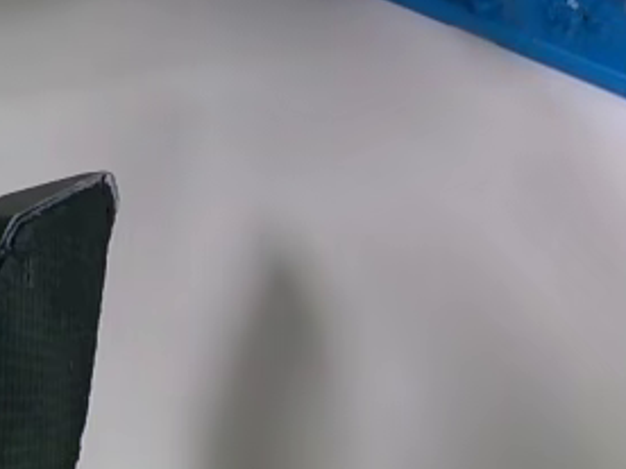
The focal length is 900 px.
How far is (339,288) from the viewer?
0.535 ft

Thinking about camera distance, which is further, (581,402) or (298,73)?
(298,73)

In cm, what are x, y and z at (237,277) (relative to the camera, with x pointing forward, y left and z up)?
(16.4, 1.4, -0.8)

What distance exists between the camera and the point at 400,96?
198mm

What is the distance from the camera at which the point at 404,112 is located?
0.195 m

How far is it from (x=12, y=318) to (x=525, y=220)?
12.2 cm

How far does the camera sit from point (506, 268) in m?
0.168

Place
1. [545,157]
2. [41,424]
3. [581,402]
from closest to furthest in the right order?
[41,424], [581,402], [545,157]

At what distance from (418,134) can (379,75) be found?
0.020 meters

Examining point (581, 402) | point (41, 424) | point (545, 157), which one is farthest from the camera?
point (545, 157)

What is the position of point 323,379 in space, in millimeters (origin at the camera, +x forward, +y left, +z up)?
(151, -2, -24)

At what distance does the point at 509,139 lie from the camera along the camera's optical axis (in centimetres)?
19.1

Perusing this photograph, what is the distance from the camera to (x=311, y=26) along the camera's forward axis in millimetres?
214

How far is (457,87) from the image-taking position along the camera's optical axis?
0.201 metres

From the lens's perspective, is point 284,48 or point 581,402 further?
point 284,48

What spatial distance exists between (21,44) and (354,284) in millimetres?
100

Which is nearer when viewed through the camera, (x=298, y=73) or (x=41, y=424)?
(x=41, y=424)

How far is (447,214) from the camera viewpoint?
0.176 metres

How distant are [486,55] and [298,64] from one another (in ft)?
0.147

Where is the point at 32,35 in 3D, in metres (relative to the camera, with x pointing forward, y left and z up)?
(0.207, 0.065, 0.047)

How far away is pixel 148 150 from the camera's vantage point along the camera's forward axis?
0.184 metres
